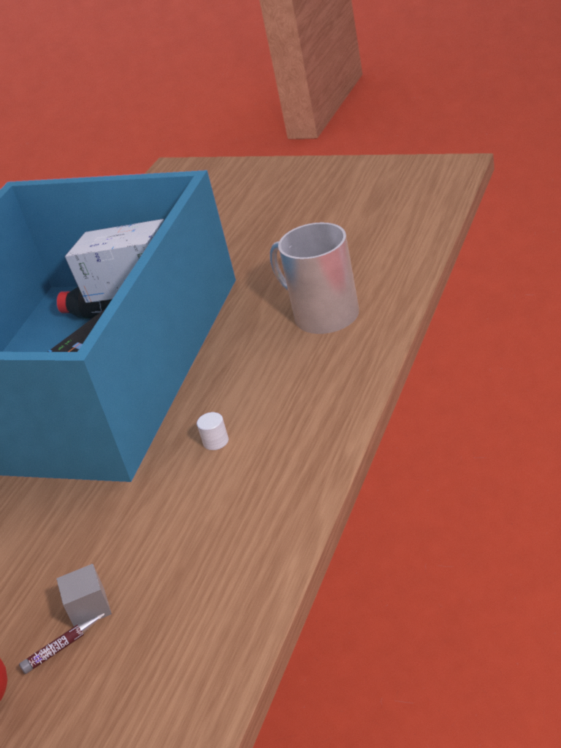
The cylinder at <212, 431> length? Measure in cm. 4.1 cm
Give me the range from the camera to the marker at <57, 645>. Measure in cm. 93.6 cm
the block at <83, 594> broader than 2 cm yes
